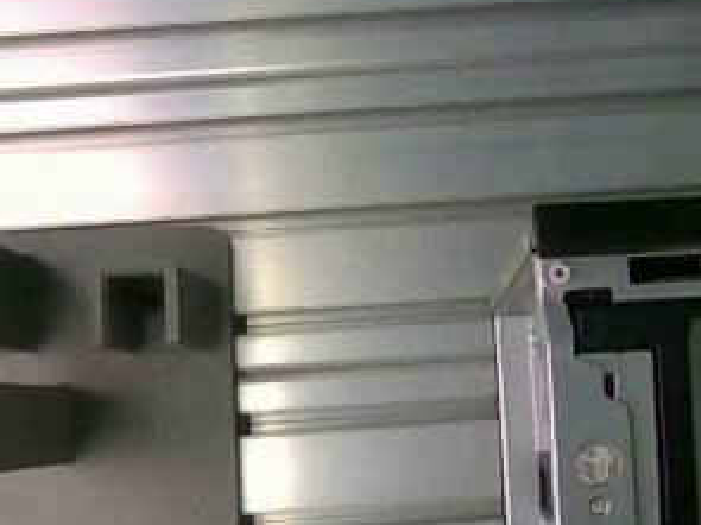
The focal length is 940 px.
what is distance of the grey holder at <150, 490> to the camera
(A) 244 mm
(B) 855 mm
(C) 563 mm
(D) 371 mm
(D)
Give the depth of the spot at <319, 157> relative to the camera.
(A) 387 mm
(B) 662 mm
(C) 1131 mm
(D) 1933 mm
(A)
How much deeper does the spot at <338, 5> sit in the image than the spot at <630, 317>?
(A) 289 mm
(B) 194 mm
(B)
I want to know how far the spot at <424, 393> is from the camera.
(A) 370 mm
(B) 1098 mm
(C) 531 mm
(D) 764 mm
(A)
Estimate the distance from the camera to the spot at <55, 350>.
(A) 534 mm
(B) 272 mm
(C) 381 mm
(C)
